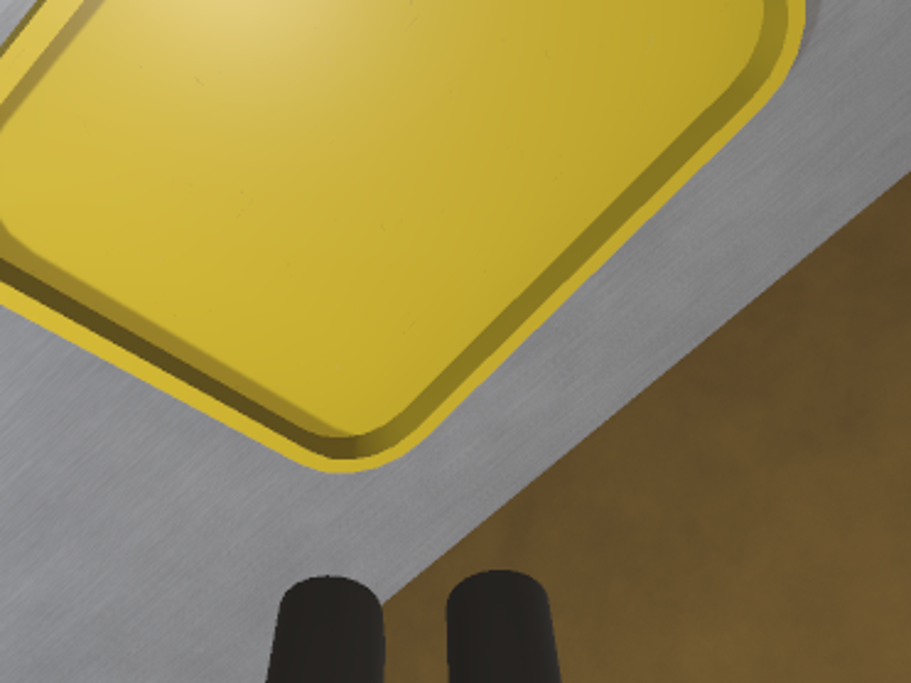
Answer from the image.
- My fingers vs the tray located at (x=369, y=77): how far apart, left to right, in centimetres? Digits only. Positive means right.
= -1.8
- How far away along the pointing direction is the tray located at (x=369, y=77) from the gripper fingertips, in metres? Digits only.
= 0.231
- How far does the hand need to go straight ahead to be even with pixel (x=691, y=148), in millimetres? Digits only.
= 262
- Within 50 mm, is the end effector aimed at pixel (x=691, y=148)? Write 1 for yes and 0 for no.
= 0
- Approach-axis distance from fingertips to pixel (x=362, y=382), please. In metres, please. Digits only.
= 0.237
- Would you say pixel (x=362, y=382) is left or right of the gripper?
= left
